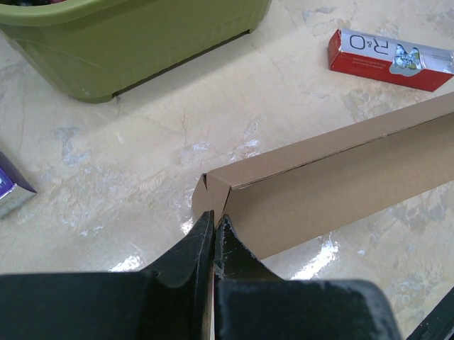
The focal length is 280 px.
the olive-green plastic tub at column 142, row 42 fingertip range	0.244 meters
the paper box at column 340, row 184 fingertip range	0.093 meters
the small purple carton at column 10, row 187 fingertip range	0.263 meters
